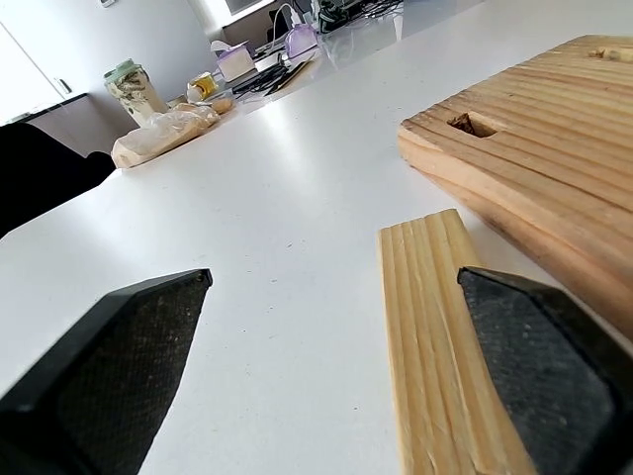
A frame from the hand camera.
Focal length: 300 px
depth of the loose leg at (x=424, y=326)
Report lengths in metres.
0.102 metres
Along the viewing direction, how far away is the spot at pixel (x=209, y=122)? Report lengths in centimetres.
57.4 centimetres
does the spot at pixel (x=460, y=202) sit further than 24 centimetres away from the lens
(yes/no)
No
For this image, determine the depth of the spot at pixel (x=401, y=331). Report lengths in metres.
0.105 metres
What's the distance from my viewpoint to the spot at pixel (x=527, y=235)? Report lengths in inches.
4.8 inches
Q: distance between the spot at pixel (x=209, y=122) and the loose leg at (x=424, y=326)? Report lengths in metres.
0.607 metres
